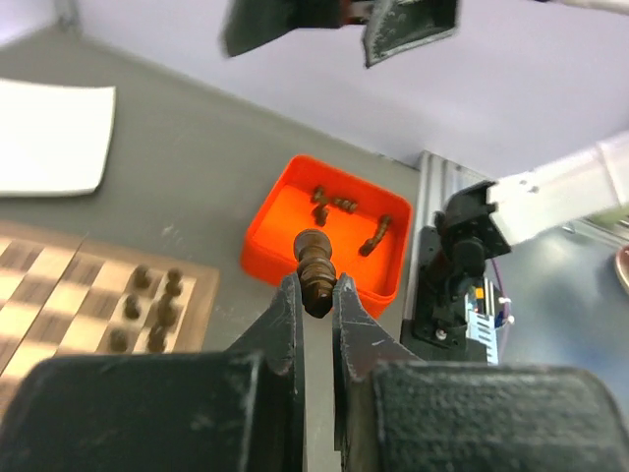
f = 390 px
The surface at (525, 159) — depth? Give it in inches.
28.3 inches
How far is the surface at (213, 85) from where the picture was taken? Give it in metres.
0.751 metres
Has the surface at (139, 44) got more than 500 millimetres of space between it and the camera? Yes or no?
Yes
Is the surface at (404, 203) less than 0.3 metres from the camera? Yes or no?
No
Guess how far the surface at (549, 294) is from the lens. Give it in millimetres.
591 millimetres
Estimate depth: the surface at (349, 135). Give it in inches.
30.0 inches
